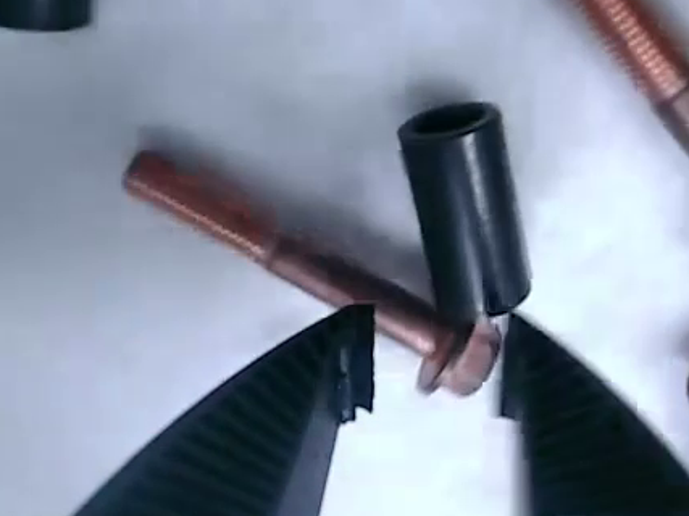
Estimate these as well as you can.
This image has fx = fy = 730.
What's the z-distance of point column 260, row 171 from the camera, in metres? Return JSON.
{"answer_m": 0.137}

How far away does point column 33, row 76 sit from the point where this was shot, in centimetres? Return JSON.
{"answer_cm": 13.5}

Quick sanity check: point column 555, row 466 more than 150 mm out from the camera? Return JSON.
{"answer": false}

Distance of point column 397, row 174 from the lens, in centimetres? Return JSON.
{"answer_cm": 13.3}

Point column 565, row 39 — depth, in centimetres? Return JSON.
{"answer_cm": 11.8}

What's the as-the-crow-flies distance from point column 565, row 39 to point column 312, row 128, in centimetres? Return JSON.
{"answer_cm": 4.7}

